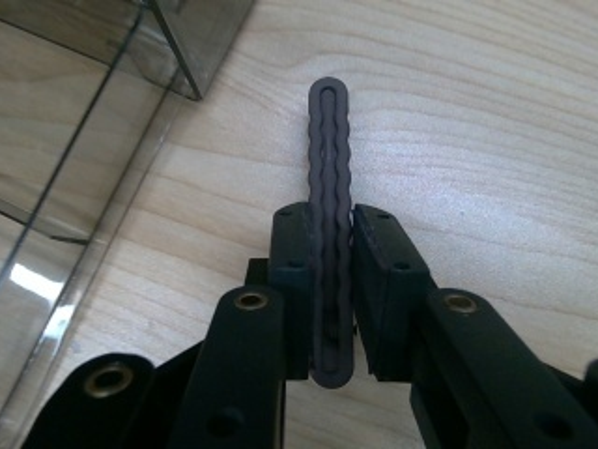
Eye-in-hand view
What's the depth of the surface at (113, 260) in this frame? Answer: Around 0.119 m.
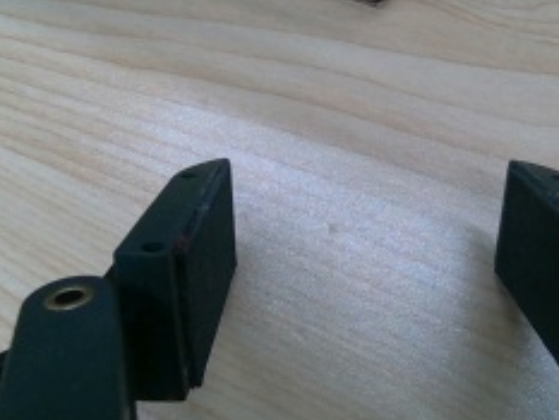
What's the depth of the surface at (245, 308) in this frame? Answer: Around 0.105 m.
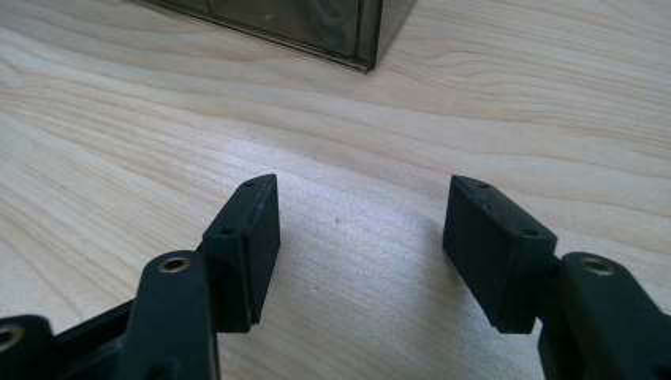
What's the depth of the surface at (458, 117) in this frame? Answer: Around 0.133 m.
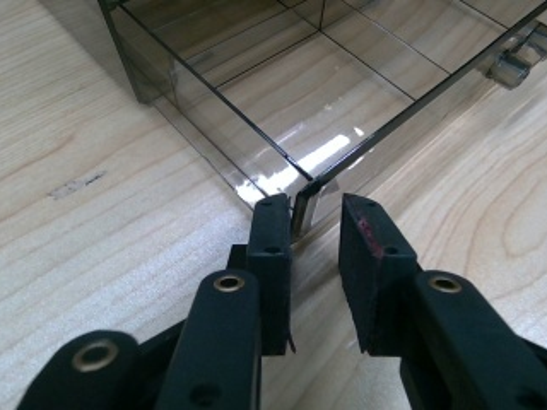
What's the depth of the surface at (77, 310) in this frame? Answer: Around 0.150 m.
